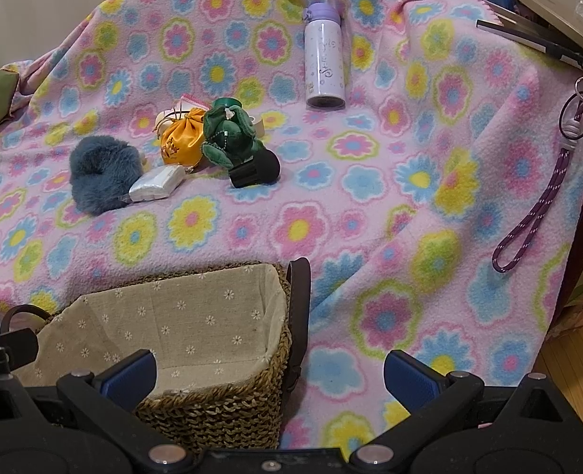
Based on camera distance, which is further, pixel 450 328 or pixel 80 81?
pixel 80 81

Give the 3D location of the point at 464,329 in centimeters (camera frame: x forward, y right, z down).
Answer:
(29.1, 16.0, 8.2)

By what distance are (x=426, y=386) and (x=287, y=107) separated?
53.6 centimetres

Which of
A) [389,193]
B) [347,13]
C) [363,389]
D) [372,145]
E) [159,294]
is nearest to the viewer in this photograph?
[363,389]

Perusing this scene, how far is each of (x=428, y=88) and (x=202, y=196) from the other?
0.963 feet

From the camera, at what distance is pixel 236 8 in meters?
0.510

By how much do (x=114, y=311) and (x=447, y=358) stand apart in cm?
33.8

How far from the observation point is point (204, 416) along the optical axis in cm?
16.2

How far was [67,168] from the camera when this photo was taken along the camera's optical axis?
504 mm

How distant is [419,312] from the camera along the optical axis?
12.15 inches

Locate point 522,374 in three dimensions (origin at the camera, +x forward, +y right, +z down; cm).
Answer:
(25.6, 21.3, 11.9)

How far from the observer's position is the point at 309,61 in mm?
526

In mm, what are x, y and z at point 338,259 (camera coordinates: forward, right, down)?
(320, 43, 20)

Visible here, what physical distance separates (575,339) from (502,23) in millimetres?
844

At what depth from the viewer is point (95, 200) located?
0.370 m

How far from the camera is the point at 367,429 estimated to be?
9.78 inches

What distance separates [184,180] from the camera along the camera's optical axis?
0.417 m

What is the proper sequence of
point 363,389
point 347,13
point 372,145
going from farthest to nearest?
point 347,13 > point 372,145 > point 363,389

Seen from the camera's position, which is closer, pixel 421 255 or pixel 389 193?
pixel 421 255

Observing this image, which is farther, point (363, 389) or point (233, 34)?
point (233, 34)

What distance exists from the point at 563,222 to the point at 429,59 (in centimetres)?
25.1

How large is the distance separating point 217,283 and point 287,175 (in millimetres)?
154

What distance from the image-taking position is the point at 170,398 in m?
0.157
